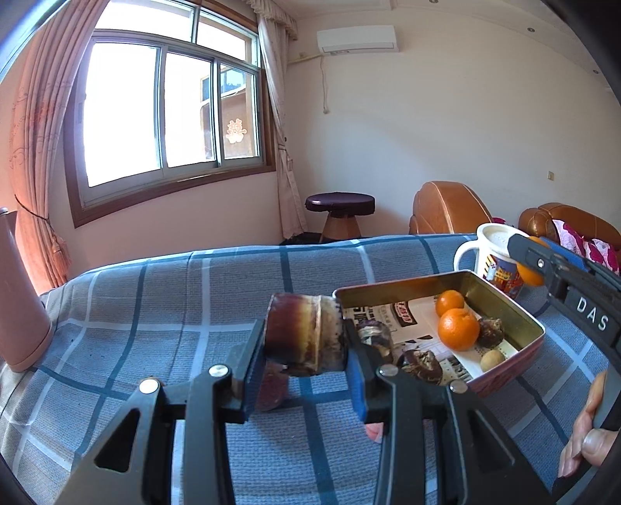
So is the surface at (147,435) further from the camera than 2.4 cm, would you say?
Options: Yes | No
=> Yes
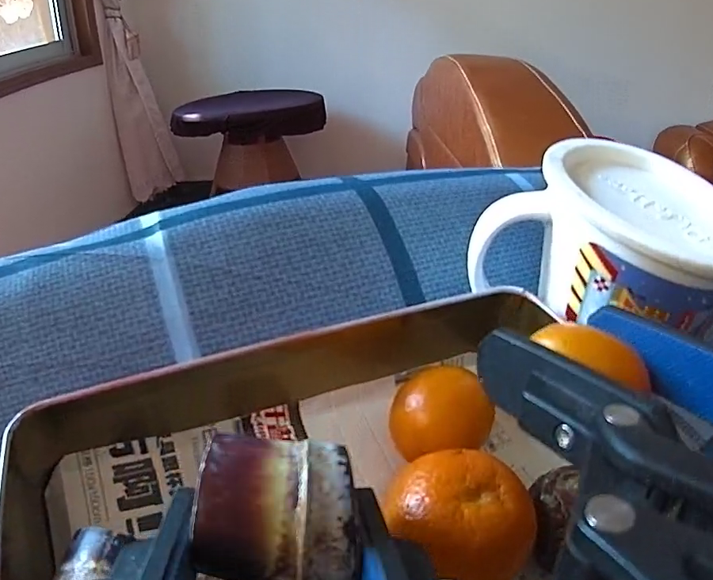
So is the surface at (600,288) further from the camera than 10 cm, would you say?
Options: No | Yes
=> Yes
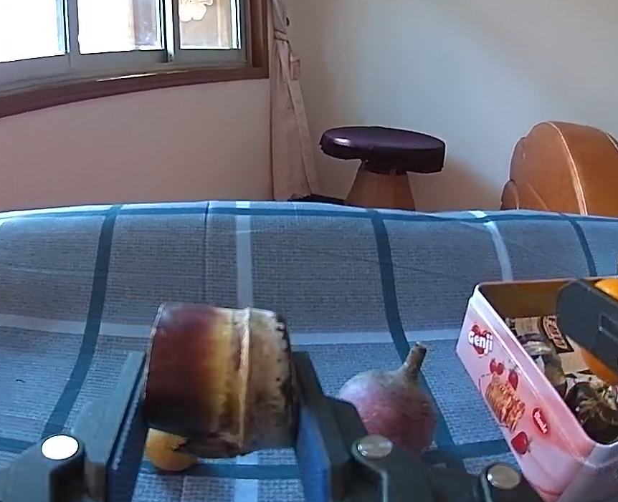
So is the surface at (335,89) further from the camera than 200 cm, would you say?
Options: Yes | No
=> Yes
